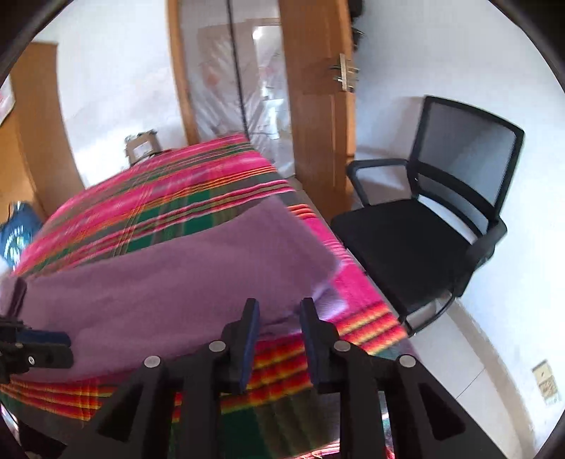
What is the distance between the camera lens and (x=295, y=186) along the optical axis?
1.806 m

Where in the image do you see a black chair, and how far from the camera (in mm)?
[441, 226], 646 mm

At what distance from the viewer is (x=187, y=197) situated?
0.952ft

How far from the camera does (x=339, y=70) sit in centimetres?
65.0

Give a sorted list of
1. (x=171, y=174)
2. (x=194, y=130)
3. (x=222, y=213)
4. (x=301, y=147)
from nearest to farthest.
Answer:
(x=222, y=213) < (x=171, y=174) < (x=194, y=130) < (x=301, y=147)

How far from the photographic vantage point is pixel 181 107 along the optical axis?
1.119 m

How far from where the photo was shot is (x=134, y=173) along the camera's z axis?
0.503 meters

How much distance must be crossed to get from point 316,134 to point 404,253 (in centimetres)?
92.6

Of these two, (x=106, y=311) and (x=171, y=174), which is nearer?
(x=106, y=311)

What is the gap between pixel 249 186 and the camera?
0.290m

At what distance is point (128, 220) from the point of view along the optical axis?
268mm

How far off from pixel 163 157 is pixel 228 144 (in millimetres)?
231

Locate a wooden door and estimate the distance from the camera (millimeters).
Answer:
(317, 105), 1000 millimeters

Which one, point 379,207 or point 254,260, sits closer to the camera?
point 254,260

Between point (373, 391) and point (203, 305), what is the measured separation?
0.116 m

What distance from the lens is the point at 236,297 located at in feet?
0.456

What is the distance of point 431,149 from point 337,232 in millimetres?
499

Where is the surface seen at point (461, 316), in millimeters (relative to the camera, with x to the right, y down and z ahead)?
(834, 313, 707)

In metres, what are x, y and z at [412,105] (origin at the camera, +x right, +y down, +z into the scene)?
(0.567, -0.614, 0.651)
